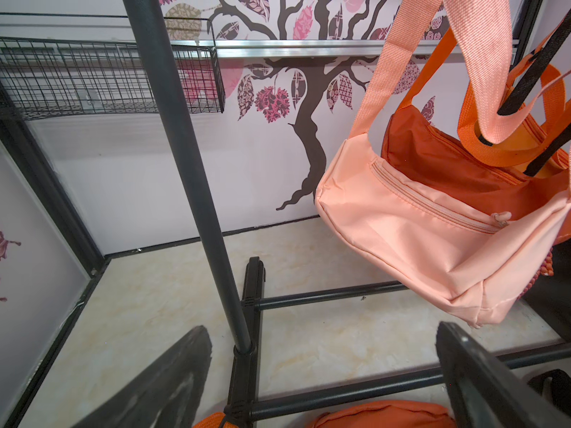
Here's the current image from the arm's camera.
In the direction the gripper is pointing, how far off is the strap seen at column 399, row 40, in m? That'd be 0.24 m.
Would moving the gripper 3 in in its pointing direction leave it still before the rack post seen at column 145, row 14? Yes
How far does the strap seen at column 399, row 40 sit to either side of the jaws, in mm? 86 mm to the right, approximately.
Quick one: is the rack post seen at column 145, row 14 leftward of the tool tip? Yes
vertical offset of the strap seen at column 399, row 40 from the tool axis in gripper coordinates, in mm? For the arm to point straight at the strap seen at column 399, row 40, its up/down shift in the tool frame is 120 mm up.
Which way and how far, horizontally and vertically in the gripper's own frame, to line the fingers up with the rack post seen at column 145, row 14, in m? It's 0.12 m to the left and 0.12 m up in the gripper's frame.
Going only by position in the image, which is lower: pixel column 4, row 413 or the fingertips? In the image, pixel column 4, row 413 appears lower than the fingertips.
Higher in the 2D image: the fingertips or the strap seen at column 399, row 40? The strap seen at column 399, row 40 is higher in the 2D image.
